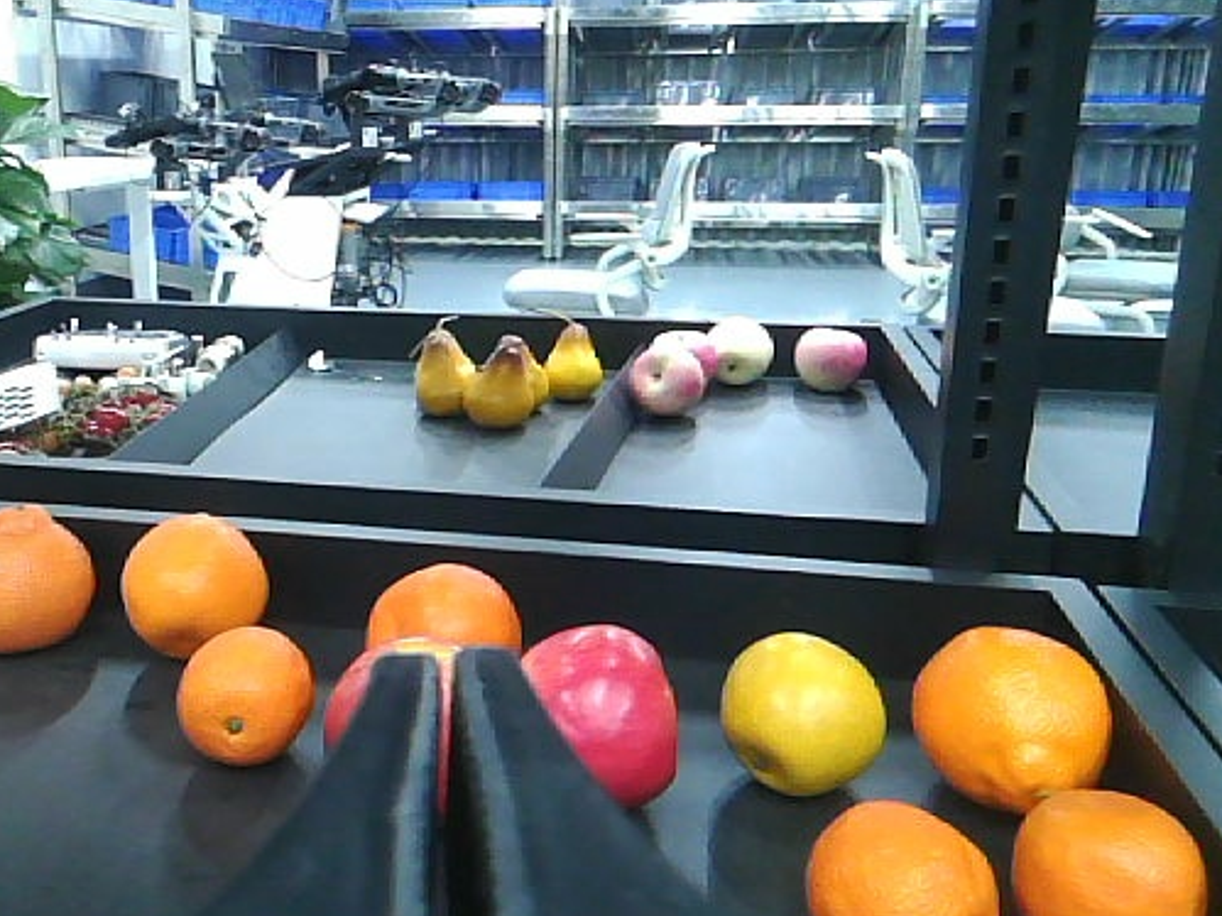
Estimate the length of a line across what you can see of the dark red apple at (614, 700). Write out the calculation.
True size ≈ 8.9 cm
Endpoints: (567, 629), (670, 784)
Size in the image = √((670 − 567)² + (784 − 629)²) = 186 px
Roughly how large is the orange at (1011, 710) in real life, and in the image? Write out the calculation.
True size ≈ 9.2 cm
Endpoints: (1011, 628), (1011, 811)
Size in the image = 811 − 628 = 183 px
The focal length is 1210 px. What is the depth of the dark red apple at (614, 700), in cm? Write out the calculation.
Distance from the camera = focal length × true size ÷ size in the image = 1210 × 8.9 ÷ 186 = 57.9 cm
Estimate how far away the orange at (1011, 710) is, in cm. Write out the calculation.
Distance from the camera = focal length × true size ÷ size in the image = 1210 × 9.2 ÷ 183 = 60.8 cm
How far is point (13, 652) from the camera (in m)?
0.798
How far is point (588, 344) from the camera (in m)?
1.411
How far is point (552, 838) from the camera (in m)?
0.082
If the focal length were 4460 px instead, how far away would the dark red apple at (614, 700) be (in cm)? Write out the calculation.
Distance from the camera = focal length × true size ÷ size in the image = 4460 × 8.9 ÷ 186 = 213.4 cm
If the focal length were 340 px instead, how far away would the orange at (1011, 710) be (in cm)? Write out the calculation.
Distance from the camera = focal length × true size ÷ size in the image = 340 × 9.2 ÷ 183 = 17.1 cm
